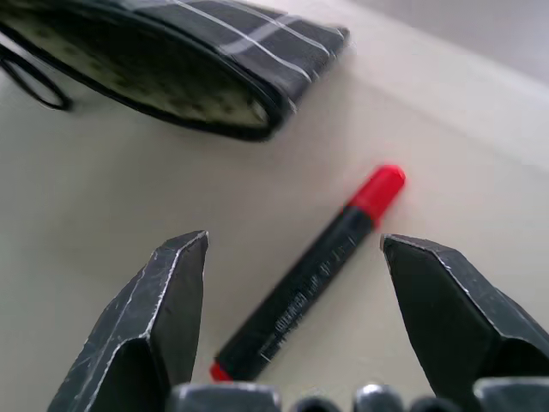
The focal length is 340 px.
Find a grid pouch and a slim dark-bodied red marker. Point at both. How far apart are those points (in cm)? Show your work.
Grid pouch: pixel (244, 79), depth: about 12.2 cm
Slim dark-bodied red marker: pixel (250, 349), depth: about 13.9 cm
Offset across the image: about 10.5 cm
Depth offset = 13.9 - 12.2 = 1.7 cm
Distance = sqrt(offset across the image^2 + depth offset^2) = sqrt(10.5^2 + 1.7^2) = 10.6 cm
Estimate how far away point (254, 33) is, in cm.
14.6
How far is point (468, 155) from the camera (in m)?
0.176
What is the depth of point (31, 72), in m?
0.209
